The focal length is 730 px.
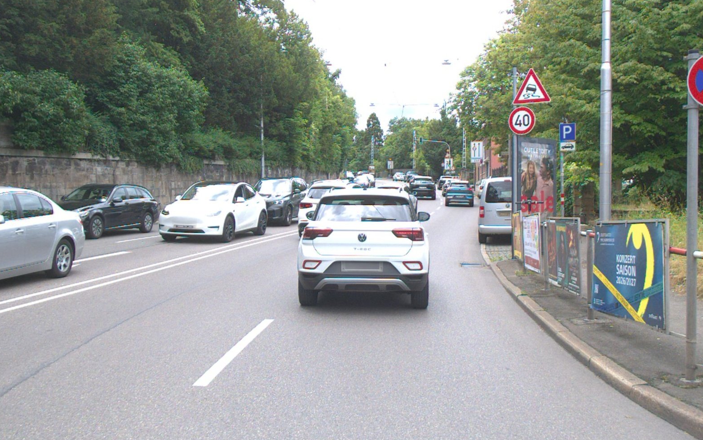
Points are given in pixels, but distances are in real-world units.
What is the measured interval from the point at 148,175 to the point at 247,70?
456 inches

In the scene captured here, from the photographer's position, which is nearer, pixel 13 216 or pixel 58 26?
pixel 13 216

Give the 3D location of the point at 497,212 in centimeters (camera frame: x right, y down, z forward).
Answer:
(415, -21, 2054)

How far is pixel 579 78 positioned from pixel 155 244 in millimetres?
12676

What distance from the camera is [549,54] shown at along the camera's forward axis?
2141 centimetres

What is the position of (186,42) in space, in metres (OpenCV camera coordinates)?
(-8.19, -8.35, 35.69)

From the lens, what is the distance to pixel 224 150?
38.4m

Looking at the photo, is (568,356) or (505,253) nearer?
(568,356)

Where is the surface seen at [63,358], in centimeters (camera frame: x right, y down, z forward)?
(-265, 122, 671)

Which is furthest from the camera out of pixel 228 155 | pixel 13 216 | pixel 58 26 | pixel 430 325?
pixel 228 155

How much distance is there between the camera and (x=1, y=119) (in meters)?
21.2

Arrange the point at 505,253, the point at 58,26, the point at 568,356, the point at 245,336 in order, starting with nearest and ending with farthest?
the point at 568,356
the point at 245,336
the point at 505,253
the point at 58,26

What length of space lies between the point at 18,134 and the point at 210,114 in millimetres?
16062

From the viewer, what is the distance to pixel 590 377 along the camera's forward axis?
6.38 metres

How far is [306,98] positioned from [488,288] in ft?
144

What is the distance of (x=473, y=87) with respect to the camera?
4922cm

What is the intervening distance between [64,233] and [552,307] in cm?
796

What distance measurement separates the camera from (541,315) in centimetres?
905

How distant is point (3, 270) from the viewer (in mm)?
10603

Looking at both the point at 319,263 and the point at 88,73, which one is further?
the point at 88,73

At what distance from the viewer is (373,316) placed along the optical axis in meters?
9.07

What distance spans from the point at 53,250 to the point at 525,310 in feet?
24.7

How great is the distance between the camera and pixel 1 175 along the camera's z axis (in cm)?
2163
